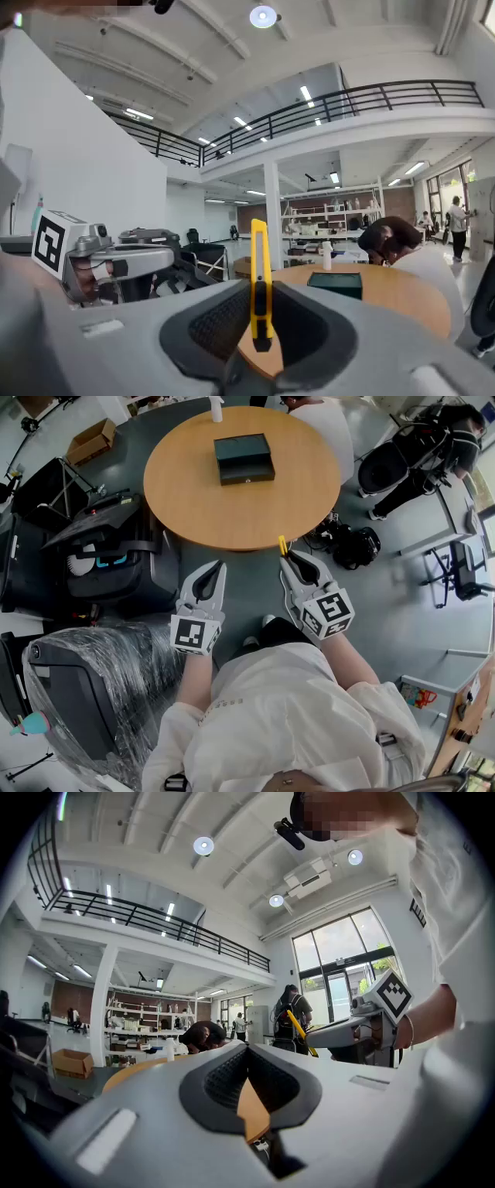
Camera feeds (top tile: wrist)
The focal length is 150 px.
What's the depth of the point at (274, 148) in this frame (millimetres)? 2871 mm
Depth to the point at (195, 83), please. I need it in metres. 4.251 m
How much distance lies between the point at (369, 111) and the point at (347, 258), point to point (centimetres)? 288.1 cm
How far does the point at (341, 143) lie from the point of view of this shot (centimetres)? 215.7 cm
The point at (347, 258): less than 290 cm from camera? Yep
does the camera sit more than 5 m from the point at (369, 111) Nope
